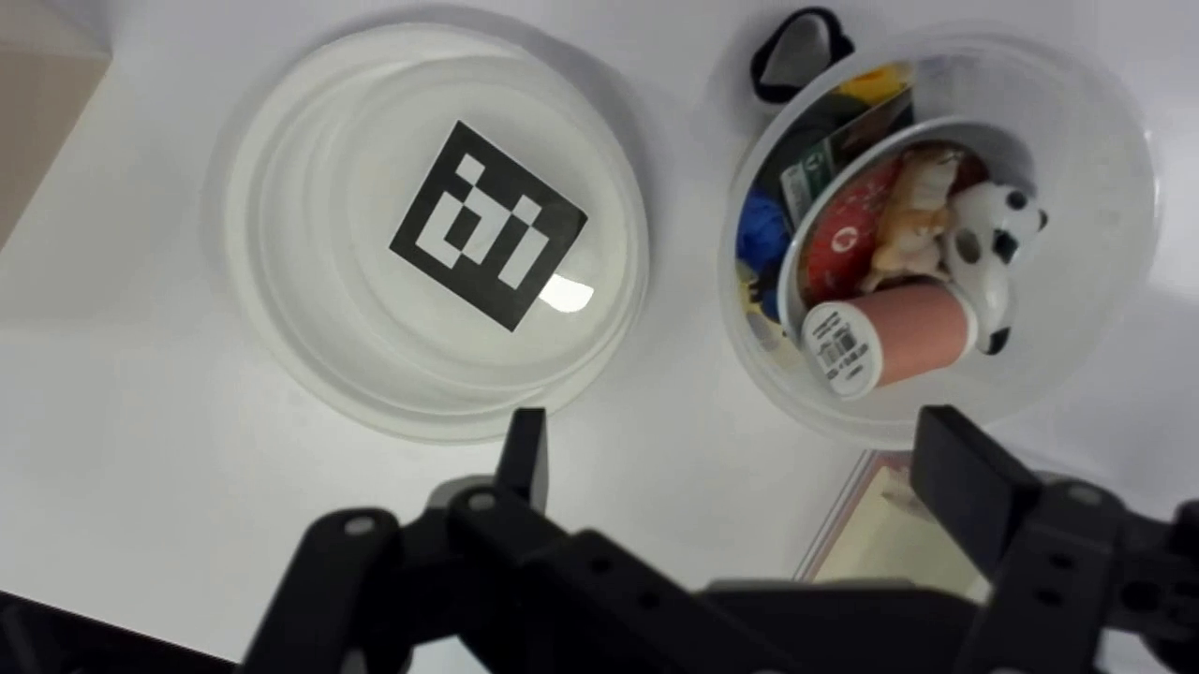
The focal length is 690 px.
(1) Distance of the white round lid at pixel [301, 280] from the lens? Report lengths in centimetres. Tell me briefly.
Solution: It's 25.5 cm away.
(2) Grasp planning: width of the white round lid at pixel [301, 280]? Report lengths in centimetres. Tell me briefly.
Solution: Looks like 14.7 cm.
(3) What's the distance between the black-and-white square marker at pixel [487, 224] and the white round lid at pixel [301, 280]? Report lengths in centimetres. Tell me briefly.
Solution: 7.4 cm or so.
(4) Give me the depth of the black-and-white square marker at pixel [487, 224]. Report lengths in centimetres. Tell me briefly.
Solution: Approximately 24.3 cm.
